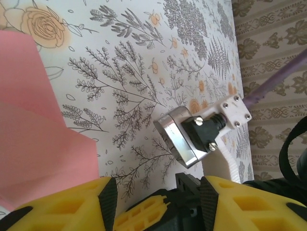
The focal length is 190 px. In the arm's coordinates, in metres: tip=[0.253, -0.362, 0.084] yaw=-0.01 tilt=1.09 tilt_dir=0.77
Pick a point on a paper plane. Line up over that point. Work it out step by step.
Paper plane: pixel (33, 144)
Spot straight below the gripper: (82, 177)
Offset right in the picture ≈ -0.035 m
Offset up in the picture ≈ 0.022 m
Picture right, in the arm's axes = (cos(yaw), sin(yaw)) = (cos(-0.01), sin(-0.01)) = (1.000, -0.010)
Picture up, in the arm's axes = (-sin(yaw), cos(yaw)) = (0.010, 1.000)
Move = offset right × picture right + offset up × picture up = -0.035 × (1.000, -0.010) + 0.022 × (0.010, 1.000) = (-0.035, 0.022) m
Goal = tip + move = (0.253, -0.362) + (-0.035, 0.022) = (0.218, -0.340) m
Length of the move = √((-0.035)² + 0.022²) = 0.041 m
Lined up to begin with (within 0.02 m)? 0.041 ≥ 0.02, so no
